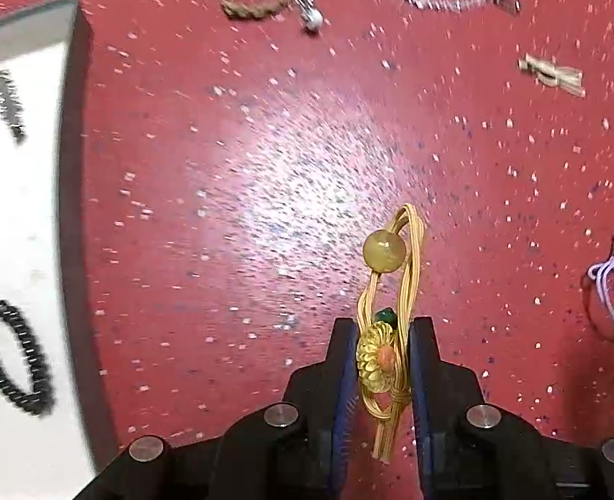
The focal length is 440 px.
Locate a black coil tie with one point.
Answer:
(13, 366)

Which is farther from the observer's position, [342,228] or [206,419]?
[342,228]

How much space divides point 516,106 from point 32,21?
0.33 m

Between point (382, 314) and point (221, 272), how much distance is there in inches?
4.53

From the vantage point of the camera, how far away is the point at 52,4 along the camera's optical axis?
0.698ft

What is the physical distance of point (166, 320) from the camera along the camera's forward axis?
21.4 cm

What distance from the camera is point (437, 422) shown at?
0.08m

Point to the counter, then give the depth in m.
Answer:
[252, 173], 0.232 m

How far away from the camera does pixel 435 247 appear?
8.98 inches

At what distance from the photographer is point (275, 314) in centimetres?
21.7

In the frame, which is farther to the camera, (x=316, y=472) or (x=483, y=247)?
(x=483, y=247)

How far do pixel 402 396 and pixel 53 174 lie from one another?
0.609 feet

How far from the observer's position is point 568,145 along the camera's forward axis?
247 mm

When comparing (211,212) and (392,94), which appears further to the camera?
(392,94)

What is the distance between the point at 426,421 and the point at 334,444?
19 mm

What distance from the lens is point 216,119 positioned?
23.8cm

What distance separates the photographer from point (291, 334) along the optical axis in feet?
0.71

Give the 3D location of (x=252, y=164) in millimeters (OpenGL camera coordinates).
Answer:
(-30, 45, -233)

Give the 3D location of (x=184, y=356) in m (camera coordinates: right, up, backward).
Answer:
(-0.062, -0.053, -0.211)

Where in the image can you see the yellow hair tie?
(389, 294)
